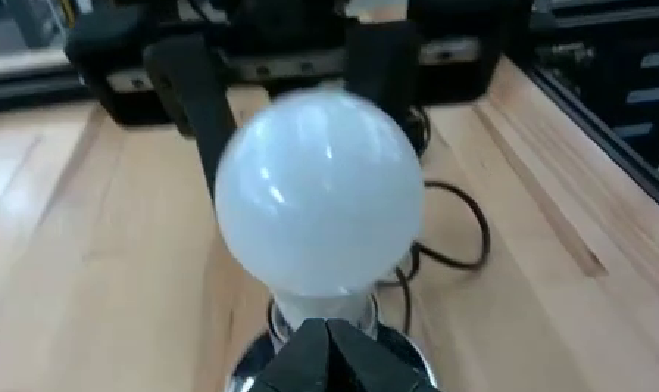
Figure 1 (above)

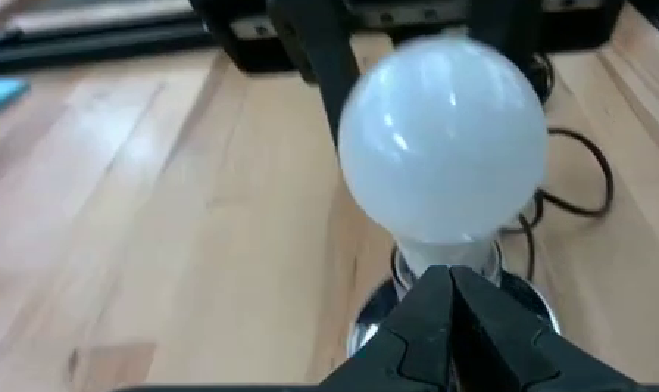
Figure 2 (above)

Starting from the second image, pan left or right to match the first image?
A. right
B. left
A.
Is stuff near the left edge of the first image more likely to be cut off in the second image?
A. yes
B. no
B.
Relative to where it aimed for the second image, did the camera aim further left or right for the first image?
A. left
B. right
B.
